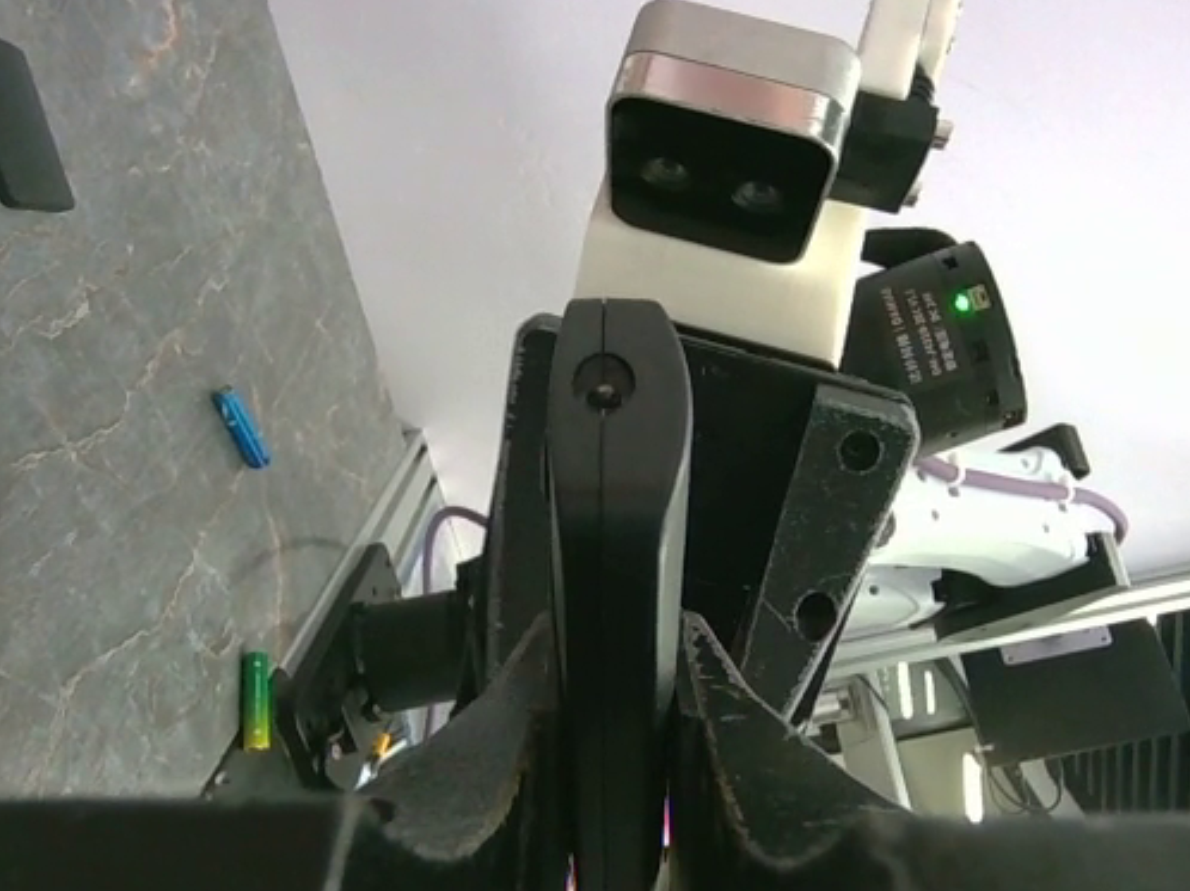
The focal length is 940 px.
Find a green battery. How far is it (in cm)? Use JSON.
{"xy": [256, 696], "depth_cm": 40.6}
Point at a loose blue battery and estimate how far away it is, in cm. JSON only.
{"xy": [242, 424], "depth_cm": 44.8}
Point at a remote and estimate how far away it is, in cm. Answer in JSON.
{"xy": [617, 483], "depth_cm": 8.7}
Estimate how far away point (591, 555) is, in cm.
8.9
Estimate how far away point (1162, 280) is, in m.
0.77
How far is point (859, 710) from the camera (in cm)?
113.5
